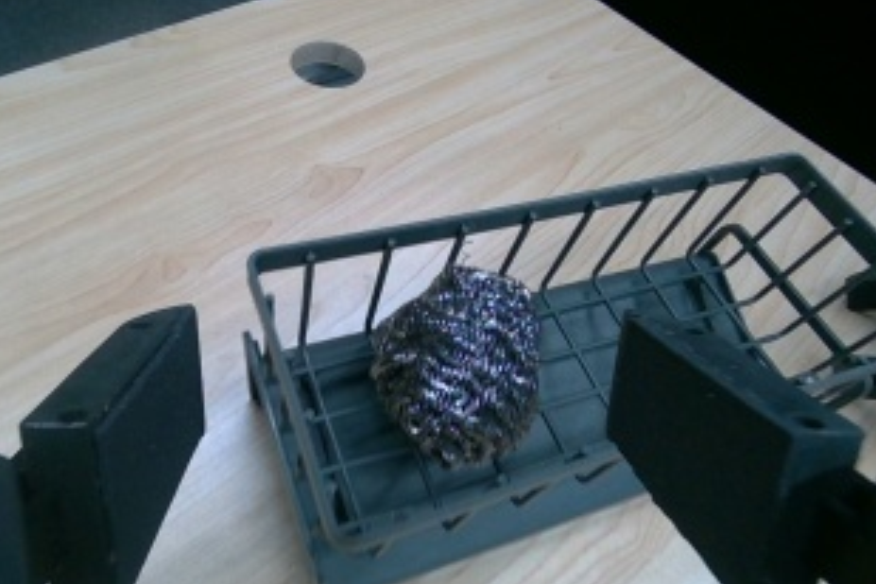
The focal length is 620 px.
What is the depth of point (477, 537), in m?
0.238
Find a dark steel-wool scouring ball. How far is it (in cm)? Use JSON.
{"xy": [460, 338], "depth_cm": 18.4}
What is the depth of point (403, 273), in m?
0.322
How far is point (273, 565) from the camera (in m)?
0.236
